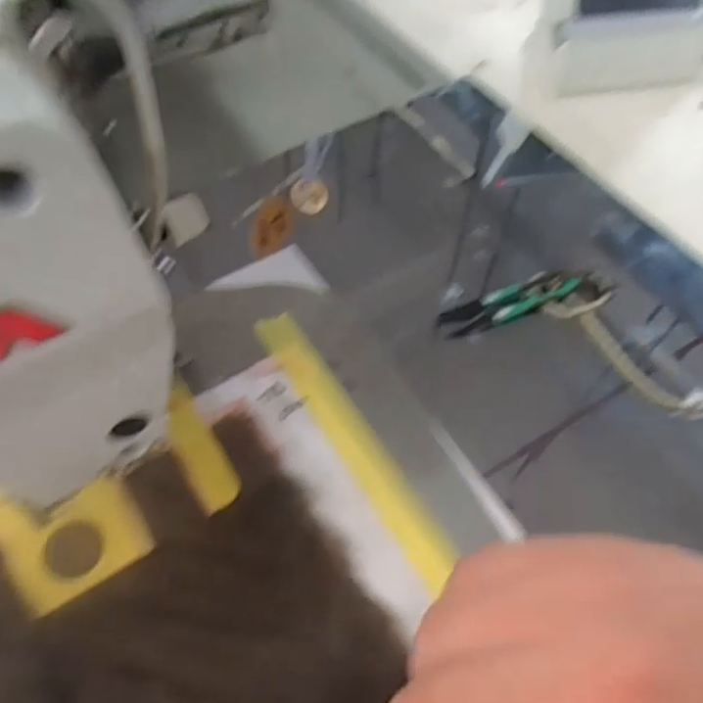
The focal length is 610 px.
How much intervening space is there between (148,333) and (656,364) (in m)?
0.350

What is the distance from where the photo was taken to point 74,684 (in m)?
0.284

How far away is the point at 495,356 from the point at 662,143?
1.038 feet

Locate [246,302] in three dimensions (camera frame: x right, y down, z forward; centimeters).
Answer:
(-7.2, -3.4, 41.7)

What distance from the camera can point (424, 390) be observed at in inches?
15.65

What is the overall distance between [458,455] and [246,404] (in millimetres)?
137

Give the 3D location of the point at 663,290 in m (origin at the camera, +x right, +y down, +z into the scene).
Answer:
(0.227, -0.044, 0.442)

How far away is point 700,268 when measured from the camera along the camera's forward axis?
444mm

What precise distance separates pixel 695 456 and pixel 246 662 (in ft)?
0.940

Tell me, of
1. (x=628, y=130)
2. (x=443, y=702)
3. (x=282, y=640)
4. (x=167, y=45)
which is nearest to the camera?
(x=443, y=702)

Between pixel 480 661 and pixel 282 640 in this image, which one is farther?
pixel 282 640

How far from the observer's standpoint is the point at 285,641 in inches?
12.12

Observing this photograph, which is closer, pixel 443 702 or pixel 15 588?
pixel 443 702

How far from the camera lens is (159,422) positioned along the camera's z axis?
0.272 meters

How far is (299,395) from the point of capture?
391 millimetres

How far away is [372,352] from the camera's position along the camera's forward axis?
16.14 inches

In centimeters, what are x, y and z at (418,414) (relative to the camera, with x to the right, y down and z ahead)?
(4.3, 4.0, 38.8)

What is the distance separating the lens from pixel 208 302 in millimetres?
400

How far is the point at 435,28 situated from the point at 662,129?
253 mm

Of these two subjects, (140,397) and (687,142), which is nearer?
(140,397)

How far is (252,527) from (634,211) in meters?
0.380

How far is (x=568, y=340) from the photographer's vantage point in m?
0.418

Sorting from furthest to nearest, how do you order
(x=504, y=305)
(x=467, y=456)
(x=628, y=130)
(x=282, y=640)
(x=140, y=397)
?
(x=628, y=130), (x=504, y=305), (x=467, y=456), (x=282, y=640), (x=140, y=397)
